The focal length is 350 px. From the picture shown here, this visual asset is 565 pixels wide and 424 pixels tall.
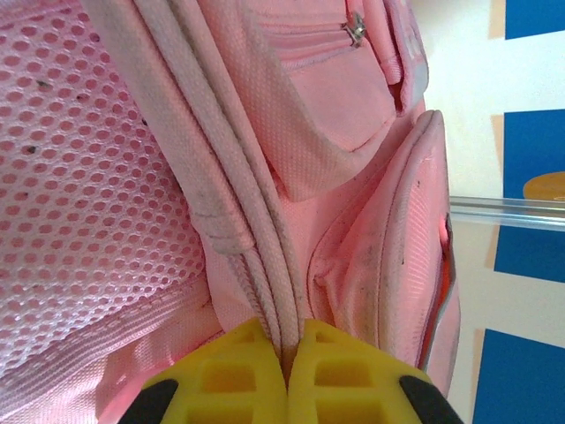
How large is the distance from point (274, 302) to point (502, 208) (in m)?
0.75

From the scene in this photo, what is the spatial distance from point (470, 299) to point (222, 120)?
71.8 centimetres

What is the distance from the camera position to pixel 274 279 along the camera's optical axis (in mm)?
73

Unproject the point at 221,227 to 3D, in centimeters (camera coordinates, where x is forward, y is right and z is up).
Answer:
(7.1, -1.3, -0.3)

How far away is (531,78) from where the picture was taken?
1.404 ft

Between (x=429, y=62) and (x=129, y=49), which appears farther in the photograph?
(x=429, y=62)

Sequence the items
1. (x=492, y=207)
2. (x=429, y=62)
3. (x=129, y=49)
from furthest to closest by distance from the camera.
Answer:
(x=492, y=207), (x=429, y=62), (x=129, y=49)

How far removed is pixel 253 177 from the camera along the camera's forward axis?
71 millimetres

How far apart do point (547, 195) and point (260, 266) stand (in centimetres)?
74.3

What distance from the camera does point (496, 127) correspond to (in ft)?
1.71

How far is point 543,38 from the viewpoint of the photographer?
0.38m

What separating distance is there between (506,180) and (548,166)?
0.248ft

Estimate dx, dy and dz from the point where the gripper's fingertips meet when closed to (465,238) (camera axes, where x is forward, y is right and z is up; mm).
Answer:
(614, 373, -21)

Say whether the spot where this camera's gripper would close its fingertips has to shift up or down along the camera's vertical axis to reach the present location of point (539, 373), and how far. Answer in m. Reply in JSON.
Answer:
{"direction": "down", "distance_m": 0.230}

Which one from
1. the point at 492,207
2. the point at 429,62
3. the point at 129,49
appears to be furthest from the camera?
the point at 492,207

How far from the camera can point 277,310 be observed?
0.08 meters

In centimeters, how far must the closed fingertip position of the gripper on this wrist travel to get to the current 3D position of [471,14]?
43.5

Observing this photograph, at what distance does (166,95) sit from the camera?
2.48 inches

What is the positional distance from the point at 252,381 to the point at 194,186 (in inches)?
1.57

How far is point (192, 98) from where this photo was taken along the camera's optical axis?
6.4 cm

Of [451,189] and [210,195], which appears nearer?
[210,195]

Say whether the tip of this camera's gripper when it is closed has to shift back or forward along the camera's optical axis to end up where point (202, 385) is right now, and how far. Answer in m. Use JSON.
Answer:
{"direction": "back", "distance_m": 0.031}

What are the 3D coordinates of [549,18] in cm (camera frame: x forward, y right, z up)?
(36.1, 27.9, 20.2)

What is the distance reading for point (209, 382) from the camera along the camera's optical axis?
0.217 ft

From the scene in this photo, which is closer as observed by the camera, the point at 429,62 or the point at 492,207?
the point at 429,62

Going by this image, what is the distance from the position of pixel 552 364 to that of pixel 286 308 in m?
0.69

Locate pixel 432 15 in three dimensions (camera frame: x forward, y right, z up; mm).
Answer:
(395, 171, 225)
